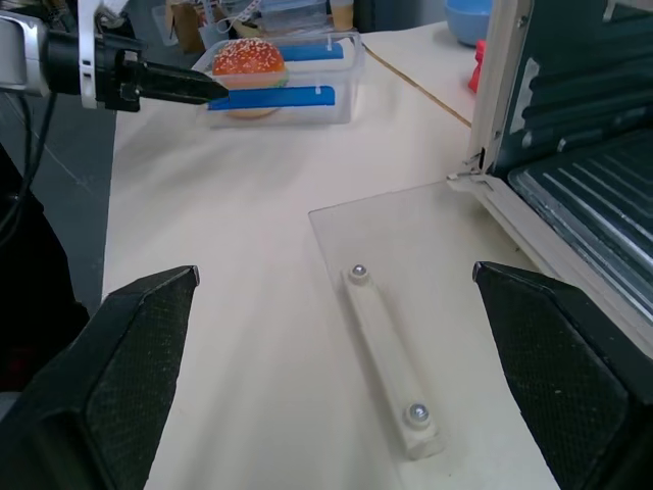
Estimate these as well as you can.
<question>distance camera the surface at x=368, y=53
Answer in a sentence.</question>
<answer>The depth of the surface at x=368, y=53 is 619 millimeters.</answer>
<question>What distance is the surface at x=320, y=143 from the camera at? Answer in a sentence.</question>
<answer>Relative to the camera, the surface at x=320, y=143 sits at a depth of 447 millimeters.</answer>
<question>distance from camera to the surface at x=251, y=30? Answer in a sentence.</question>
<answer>In camera coordinates, the surface at x=251, y=30 has a depth of 1110 millimeters.</answer>
